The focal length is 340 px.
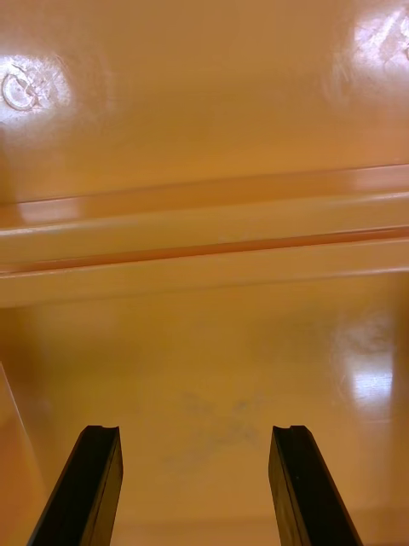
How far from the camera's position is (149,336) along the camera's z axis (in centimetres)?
22.1

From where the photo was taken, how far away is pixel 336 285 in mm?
208

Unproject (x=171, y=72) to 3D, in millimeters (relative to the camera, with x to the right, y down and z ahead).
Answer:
(-13, -102, 171)

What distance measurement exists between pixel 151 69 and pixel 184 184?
0.060 metres

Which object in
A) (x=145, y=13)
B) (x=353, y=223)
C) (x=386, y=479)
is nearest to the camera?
(x=353, y=223)

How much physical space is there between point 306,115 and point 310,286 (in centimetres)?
9.8

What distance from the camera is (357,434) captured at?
0.805 feet

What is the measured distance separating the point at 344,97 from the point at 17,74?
170 mm

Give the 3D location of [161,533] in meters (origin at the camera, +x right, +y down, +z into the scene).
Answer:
(-0.030, 0.221, 0.281)

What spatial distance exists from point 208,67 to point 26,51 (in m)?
0.092

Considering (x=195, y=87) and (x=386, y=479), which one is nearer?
(x=195, y=87)

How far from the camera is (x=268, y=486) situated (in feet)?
0.862

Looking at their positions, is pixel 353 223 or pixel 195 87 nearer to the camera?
pixel 353 223

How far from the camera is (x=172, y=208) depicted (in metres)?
0.135

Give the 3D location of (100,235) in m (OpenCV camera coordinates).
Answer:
(-0.039, -0.015, 0.134)

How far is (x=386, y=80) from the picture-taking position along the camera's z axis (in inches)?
6.73

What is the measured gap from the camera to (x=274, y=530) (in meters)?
0.278

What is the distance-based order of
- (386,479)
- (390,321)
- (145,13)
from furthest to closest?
1. (386,479)
2. (390,321)
3. (145,13)

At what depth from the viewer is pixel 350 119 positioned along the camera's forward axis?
17.7 cm

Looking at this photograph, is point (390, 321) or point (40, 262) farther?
point (390, 321)

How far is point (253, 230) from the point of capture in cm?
13.3

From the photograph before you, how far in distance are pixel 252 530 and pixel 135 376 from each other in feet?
0.577

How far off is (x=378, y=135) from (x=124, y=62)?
139 mm
